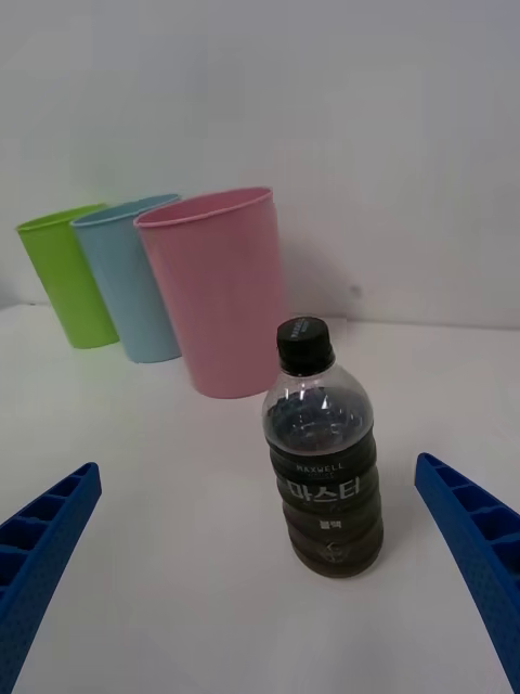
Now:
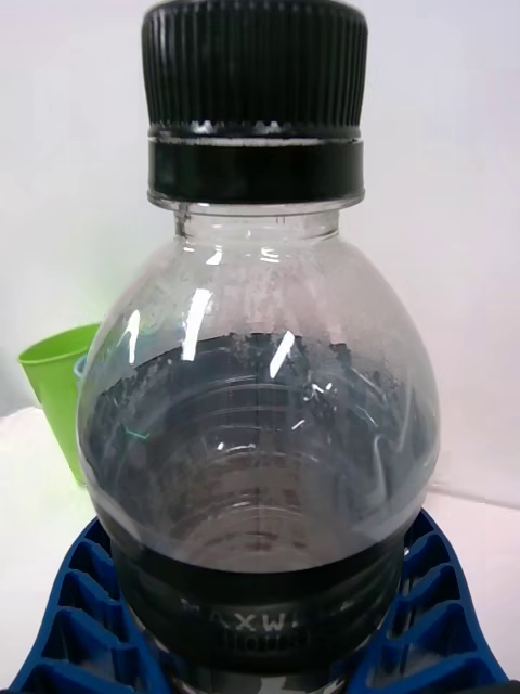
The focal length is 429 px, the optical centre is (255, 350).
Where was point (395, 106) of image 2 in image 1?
out of view
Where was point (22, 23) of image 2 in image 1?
out of view
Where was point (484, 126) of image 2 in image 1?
out of view
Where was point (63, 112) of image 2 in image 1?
out of view
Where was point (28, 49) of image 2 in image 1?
out of view
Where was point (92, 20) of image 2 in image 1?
out of view
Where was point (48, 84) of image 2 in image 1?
out of view
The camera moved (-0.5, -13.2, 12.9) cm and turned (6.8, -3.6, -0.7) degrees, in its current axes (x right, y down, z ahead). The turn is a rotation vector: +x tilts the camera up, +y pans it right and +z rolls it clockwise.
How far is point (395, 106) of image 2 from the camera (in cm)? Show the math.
Same point in image 1: out of view, so can't triangulate
Estimated depth ≈ 36.2 cm
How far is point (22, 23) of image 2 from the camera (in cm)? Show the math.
Same point in image 1: out of view, so can't triangulate
Estimated depth ≈ 56.0 cm
